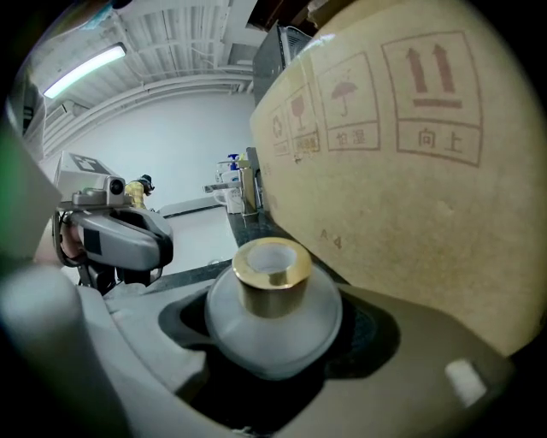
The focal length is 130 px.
What depth would a depth sensor at the camera report for pixel (189, 186)?
[a] 2.00 meters [b] 3.93 meters
=> [a]
What is the distance between the camera and pixel (336, 230)?
[a] 0.38 meters [b] 0.14 meters [c] 0.23 meters
=> [b]
Give me the depth of pixel (248, 108).
[a] 2.01 meters [b] 4.38 meters [c] 9.56 meters
=> [a]
How far does pixel (294, 154) lie from the point of view of this shot?
[a] 0.16 meters [b] 0.08 meters [c] 0.04 meters
=> [a]
what depth is pixel (217, 136) at
[a] 4.11 meters [b] 1.95 meters
=> [b]
Estimate depth: pixel (280, 108).
[a] 0.14 meters [b] 0.25 meters
=> [a]
Does pixel (197, 137) lie beyond 1 meter of the camera?
[a] No [b] Yes
=> [b]
distance pixel (197, 137) and pixel (217, 136)
[a] 0.63 meters [b] 0.19 meters [c] 0.10 meters [d] 0.34 meters
=> [d]
